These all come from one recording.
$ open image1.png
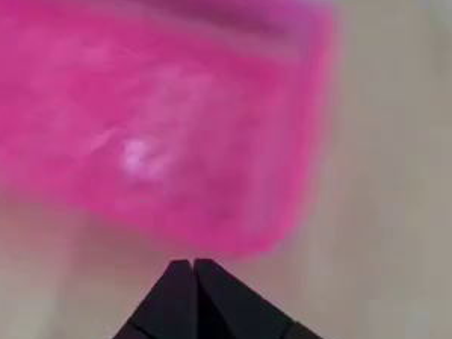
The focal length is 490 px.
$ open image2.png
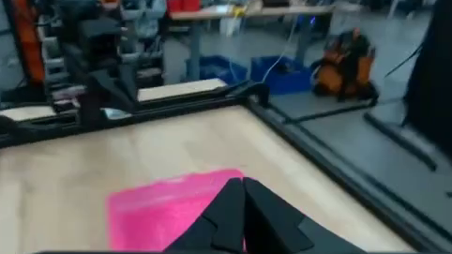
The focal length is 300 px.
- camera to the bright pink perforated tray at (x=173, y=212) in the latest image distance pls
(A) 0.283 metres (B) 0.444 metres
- B
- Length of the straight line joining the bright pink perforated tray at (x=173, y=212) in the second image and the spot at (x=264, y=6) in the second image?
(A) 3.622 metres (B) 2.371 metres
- B
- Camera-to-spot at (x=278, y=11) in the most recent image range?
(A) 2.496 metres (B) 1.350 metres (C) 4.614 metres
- A
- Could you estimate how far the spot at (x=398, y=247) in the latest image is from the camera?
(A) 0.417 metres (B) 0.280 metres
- A
